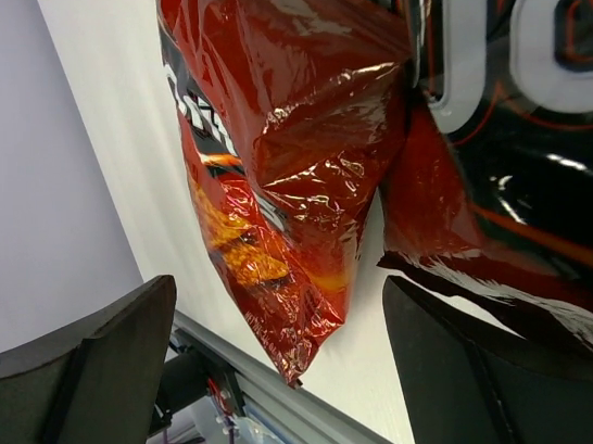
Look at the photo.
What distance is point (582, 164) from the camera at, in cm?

Approximately 5.9 centimeters.

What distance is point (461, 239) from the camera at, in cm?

Approximately 9.3 centimeters.

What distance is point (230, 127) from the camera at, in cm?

Approximately 13.8 centimeters.

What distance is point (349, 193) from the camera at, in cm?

Approximately 12.7 centimeters.

